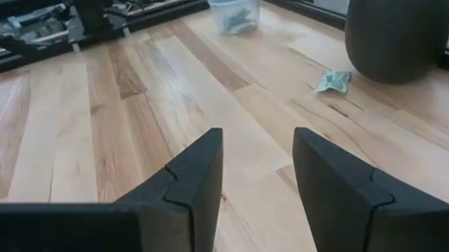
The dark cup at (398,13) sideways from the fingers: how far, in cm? Around 15.4 centimetres to the right.
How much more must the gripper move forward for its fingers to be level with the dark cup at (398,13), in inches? Approximately 8.5 inches.
